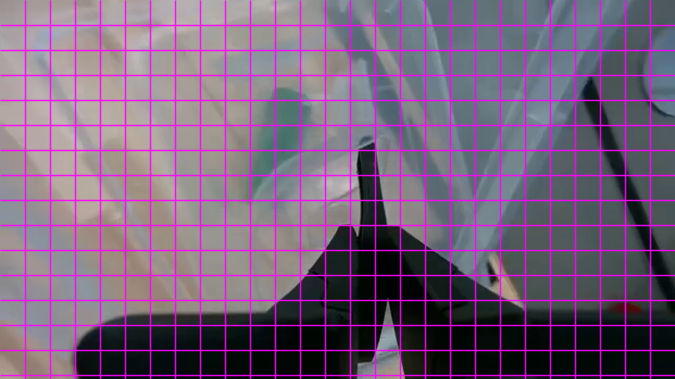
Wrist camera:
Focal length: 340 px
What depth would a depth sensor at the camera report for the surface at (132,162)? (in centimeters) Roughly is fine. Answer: The depth at the surface at (132,162) is 33 centimeters.
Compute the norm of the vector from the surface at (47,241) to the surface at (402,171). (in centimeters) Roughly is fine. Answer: distance from the surface at (47,241) to the surface at (402,171) is roughly 36 centimeters
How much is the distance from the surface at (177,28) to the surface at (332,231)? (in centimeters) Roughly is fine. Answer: The segment joining the surface at (177,28) and the surface at (332,231) has a length of 25 centimeters.
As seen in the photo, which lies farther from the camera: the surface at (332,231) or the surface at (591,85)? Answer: For the surface at (332,231) versus the surface at (591,85), the deeper object is the surface at (591,85).
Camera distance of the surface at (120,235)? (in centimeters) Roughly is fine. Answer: The surface at (120,235) has a depth from the camera of 33 centimeters.
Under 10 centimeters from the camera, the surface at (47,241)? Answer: no
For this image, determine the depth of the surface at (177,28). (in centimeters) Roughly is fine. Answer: The depth at the surface at (177,28) is 33 centimeters.
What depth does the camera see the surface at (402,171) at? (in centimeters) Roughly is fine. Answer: In this image, the depth of the surface at (402,171) is roughly 40 centimeters.
